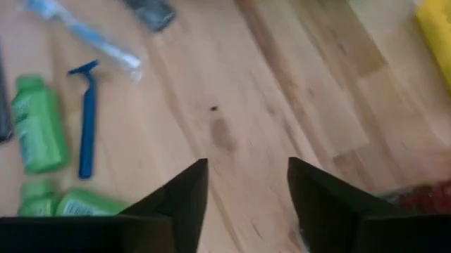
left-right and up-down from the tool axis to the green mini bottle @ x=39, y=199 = 18 centimeters left and 8 centimeters down
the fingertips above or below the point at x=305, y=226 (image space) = above
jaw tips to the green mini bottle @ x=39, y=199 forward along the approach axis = 7 centimeters
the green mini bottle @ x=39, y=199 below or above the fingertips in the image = below
